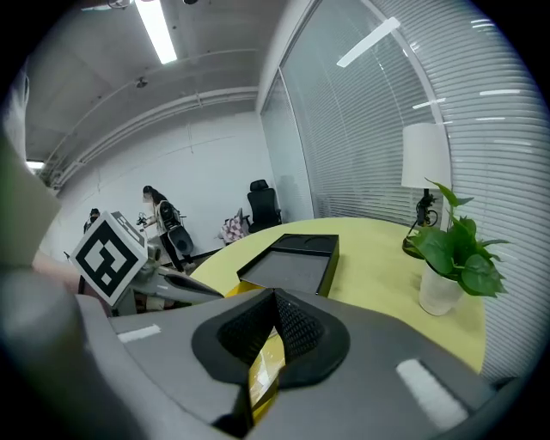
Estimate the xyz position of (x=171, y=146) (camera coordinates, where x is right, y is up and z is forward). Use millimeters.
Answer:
(-1925, 1393, 1828)

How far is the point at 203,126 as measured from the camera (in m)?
1.90

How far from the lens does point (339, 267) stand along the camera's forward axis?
1.149 ft

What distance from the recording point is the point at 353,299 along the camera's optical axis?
234 mm

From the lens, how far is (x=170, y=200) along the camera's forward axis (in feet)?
6.66

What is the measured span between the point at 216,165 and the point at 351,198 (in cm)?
221.9

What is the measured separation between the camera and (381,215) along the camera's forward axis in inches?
24.62

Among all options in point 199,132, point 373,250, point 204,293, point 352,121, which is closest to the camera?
point 204,293

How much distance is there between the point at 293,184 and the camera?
1.59m

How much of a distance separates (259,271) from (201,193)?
234.4 cm

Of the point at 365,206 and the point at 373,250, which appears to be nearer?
the point at 373,250

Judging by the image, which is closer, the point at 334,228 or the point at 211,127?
the point at 334,228

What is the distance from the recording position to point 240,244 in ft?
2.29

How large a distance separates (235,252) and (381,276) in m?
0.58

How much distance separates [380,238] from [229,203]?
2.30 metres

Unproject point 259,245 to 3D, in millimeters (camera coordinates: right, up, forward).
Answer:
(-81, -119, 637)

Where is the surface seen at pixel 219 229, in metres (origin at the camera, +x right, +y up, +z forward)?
(-1.063, -0.160, 2.365)

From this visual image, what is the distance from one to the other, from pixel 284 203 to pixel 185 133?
2258mm

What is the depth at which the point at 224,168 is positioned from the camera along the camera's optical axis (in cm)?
216.0

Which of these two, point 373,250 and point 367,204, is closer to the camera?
point 373,250

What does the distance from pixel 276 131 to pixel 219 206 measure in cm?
158.2

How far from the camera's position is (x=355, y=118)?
1.849 ft

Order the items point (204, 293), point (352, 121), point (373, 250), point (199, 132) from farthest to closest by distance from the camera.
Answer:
point (199, 132) → point (352, 121) → point (373, 250) → point (204, 293)
